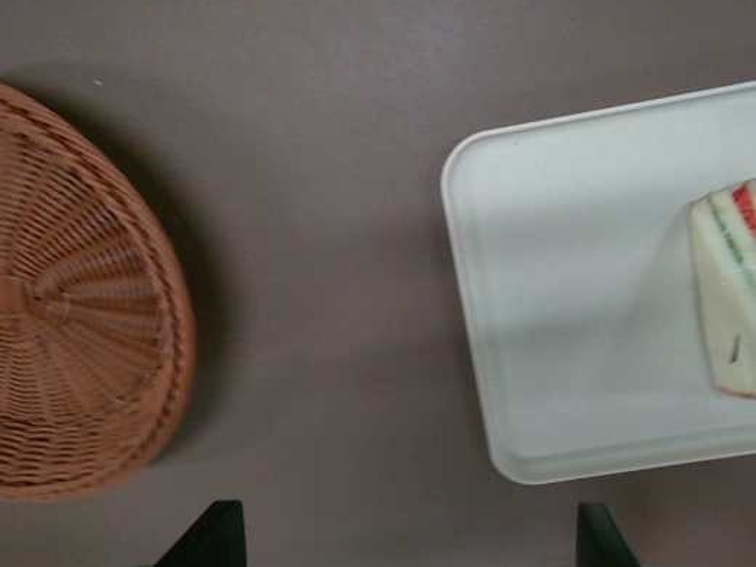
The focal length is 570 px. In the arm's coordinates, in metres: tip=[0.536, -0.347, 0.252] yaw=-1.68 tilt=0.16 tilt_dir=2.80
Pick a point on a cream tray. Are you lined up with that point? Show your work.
Cream tray: pixel (570, 262)
Spot straight below the gripper: (450, 291)
Error right in the image ≈ 0.084 m
Error up in the image ≈ 0.020 m
Image right, in the arm's axes = (cos(yaw), sin(yaw)) = (cos(-1.68), sin(-1.68)) = (-0.109, -0.994)
Image up, in the arm's axes = (-sin(yaw), cos(yaw)) = (0.994, -0.109)
Move = error right * image right + error up * image up = 0.084 * (-0.109, -0.994) + 0.020 * (0.994, -0.109) = (0.011, -0.086) m
Target = tip + move = (0.536, -0.347) + (0.011, -0.086) = (0.547, -0.433) m
Distance to move = sqrt(0.011^2 + (-0.086)^2) = 0.087 m
Lined up (within 0.02 m)? 0.087 >= 0.02, so no
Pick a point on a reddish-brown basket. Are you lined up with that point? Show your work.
Reddish-brown basket: pixel (69, 298)
Spot straight below the gripper: (450, 291)
Error right in the image ≈ -0.267 m
Error up in the image ≈ 0.000 m
Image right, in the arm's axes = (cos(yaw), sin(yaw)) = (cos(-1.68), sin(-1.68)) = (-0.109, -0.994)
Image up, in the arm's axes = (-sin(yaw), cos(yaw)) = (0.994, -0.109)
Move = error right * image right + error up * image up = -0.267 * (-0.109, -0.994) + 0.000 * (0.994, -0.109) = (0.029, 0.265) m
Target = tip + move = (0.536, -0.347) + (0.029, 0.265) = (0.565, -0.082) m
Distance to move = sqrt(0.029^2 + 0.265^2) = 0.267 m
Lined up (within 0.02 m)? 0.267 >= 0.02, so no
